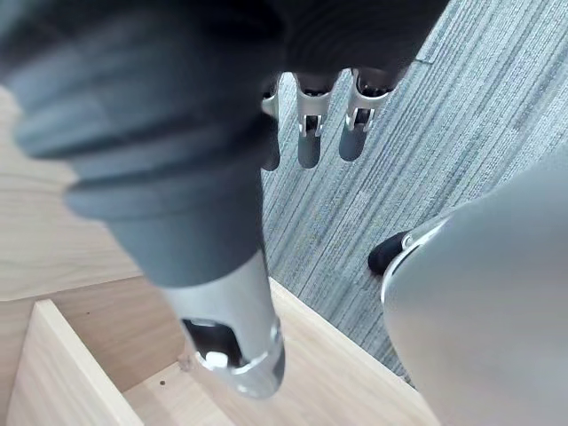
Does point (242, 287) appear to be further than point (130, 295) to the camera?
No

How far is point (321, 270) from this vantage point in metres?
0.64

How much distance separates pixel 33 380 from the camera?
344 mm

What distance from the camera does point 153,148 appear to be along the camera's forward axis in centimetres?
4.4

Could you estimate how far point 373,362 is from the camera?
0.57 m

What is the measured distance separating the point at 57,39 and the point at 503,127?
25.50 inches

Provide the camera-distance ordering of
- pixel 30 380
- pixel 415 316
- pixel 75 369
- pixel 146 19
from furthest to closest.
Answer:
pixel 30 380 → pixel 75 369 → pixel 415 316 → pixel 146 19

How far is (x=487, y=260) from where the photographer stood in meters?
0.09

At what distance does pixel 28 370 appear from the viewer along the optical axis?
13.74 inches

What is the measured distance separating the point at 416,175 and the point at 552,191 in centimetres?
51.3

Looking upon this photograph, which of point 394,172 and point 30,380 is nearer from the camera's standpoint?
point 30,380

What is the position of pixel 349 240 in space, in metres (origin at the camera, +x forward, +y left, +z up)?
(0.610, -0.168, -0.038)

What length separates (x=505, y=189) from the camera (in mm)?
96

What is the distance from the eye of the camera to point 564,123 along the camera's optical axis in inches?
17.38

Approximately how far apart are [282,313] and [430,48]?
0.64 m

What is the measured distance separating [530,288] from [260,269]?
0.08 meters

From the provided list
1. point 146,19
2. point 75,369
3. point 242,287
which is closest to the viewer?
point 146,19

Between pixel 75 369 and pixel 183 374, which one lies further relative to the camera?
pixel 183 374

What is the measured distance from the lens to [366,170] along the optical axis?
590 mm

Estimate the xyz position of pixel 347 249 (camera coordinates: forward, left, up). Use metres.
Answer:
(0.612, -0.165, -0.061)

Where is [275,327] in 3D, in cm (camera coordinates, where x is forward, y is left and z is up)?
(7.3, 0.0, -2.8)

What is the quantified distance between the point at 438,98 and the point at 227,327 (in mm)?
634

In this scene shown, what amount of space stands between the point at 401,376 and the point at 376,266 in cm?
23.7
